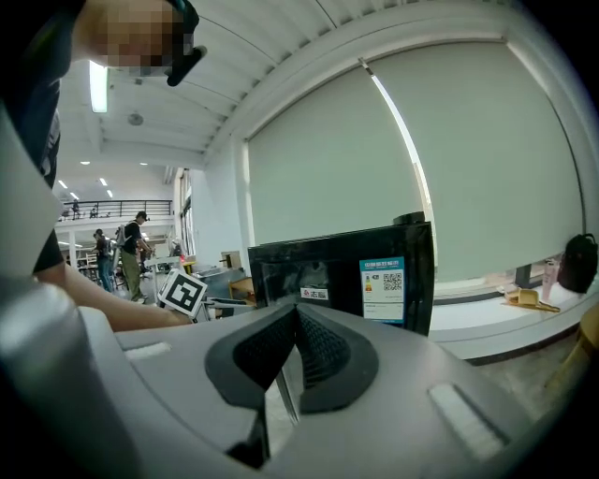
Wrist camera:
Prompt: Measure pixel 354,186 to pixel 383,196, straight line. (Unit: millimetres)
Response: 252 mm

Prompt: So how far is pixel 170,181 from pixel 359,257? (Unit: millimetres)
Response: 6117 mm

Prompt: As seen in the photo, which lies farther from the camera: pixel 170,181 or pixel 359,257?
Response: pixel 170,181

